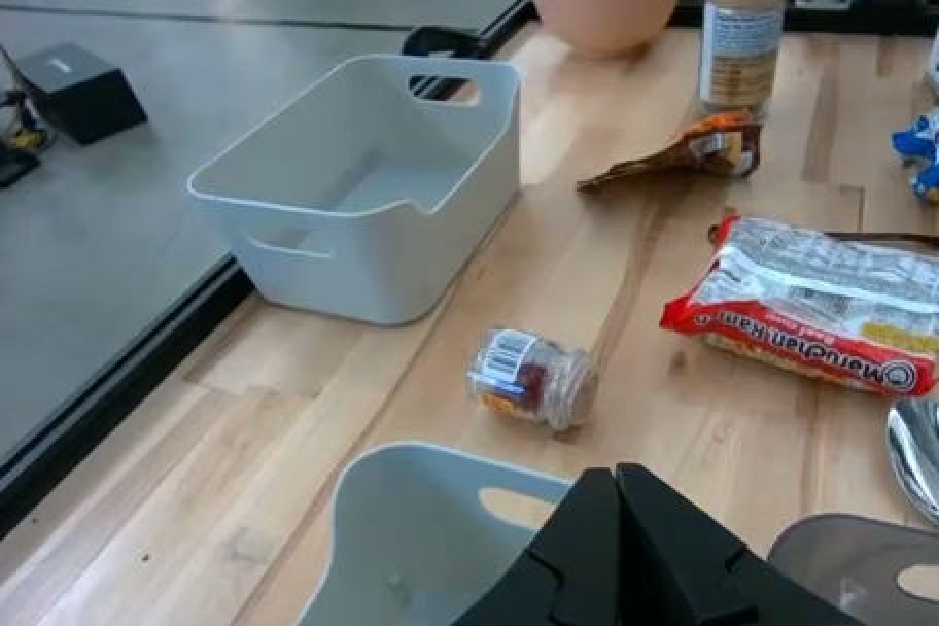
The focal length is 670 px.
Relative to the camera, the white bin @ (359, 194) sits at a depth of 49.2cm.
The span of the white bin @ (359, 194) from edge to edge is 21.5cm.
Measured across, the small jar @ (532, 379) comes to 3.8cm.
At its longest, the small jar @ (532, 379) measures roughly 6.0cm.
